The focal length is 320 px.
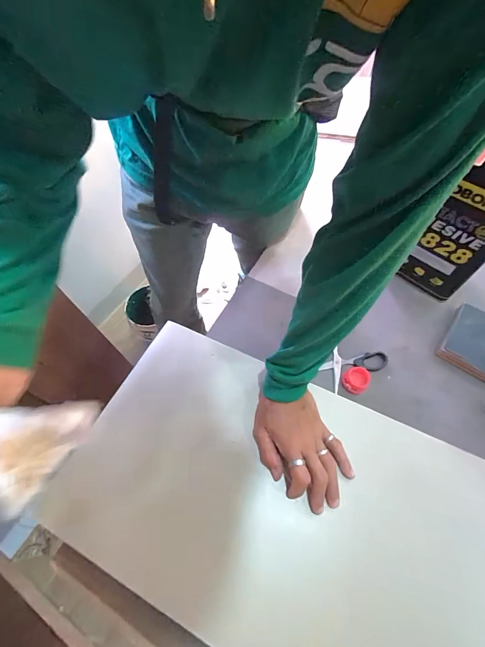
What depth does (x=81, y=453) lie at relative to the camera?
1.395 ft

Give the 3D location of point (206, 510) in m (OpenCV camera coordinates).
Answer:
(-0.045, 0.231, 0.393)

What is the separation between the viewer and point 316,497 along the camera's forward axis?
0.39 meters

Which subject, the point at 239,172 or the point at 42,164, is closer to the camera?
the point at 42,164

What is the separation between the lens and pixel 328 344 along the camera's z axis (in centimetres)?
36.1

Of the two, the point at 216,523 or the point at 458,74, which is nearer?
the point at 458,74

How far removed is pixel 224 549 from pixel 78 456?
0.22m

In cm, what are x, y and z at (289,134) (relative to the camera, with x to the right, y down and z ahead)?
(6.3, -25.8, 42.7)

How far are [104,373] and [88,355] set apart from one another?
5.7cm

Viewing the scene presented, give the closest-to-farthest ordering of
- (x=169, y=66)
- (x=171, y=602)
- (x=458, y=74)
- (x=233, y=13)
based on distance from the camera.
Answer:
(x=458, y=74) < (x=233, y=13) < (x=169, y=66) < (x=171, y=602)

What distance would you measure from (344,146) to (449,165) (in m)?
0.68

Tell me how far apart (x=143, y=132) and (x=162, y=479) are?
46.2cm

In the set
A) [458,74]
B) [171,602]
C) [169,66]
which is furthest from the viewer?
[171,602]

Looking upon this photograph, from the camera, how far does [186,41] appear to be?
10.00 inches

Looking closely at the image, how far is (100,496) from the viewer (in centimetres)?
40.4

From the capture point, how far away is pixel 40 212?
0.32 m

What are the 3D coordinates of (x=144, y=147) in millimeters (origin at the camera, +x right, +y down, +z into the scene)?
(-136, -244, 429)

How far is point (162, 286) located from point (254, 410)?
0.36m

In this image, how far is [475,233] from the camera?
0.44 meters

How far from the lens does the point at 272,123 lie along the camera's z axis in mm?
401

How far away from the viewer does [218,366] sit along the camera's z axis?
49.3 centimetres

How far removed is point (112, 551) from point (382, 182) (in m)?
0.47

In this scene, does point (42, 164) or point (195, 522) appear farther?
point (195, 522)
